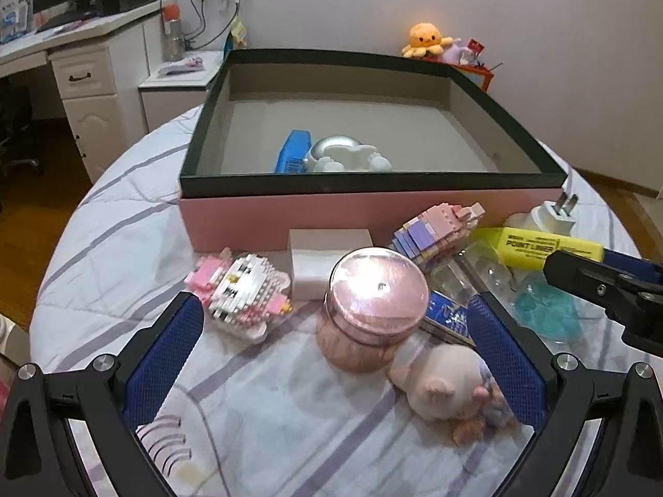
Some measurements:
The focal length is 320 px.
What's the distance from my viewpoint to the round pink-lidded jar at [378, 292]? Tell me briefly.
The camera is 12.8cm from the round pink-lidded jar at [378, 292].

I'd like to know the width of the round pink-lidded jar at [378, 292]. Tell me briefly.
4.0cm, roughly.

